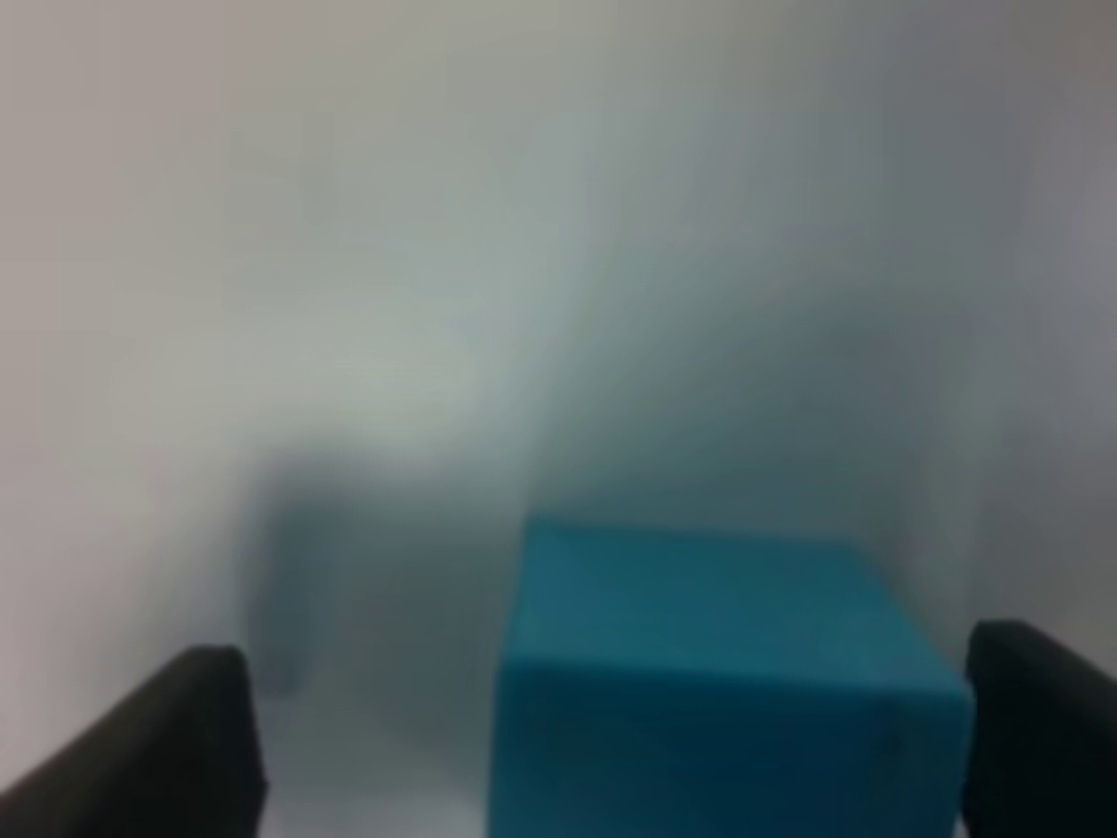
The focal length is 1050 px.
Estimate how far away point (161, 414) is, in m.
0.12
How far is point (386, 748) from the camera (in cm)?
12.9
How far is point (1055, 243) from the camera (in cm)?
11.8
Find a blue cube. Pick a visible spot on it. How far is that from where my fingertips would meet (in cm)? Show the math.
Where the fingertips would meet: pixel (595, 695), depth: about 12.0 cm
Blue cube: pixel (735, 683), depth: about 8.2 cm
Forward = object depth - fingertip depth = 8.2 - 12.0 = -3.8 cm
Right of the fingertips: about 0.9 cm
Down from the fingertips: about -1.1 cm
Total distance = sqrt(forward^2 + right^2 + down^2) = sqrt((-3.8)^2 + 0.9^2 + (-1.1)^2) = 4.1 cm
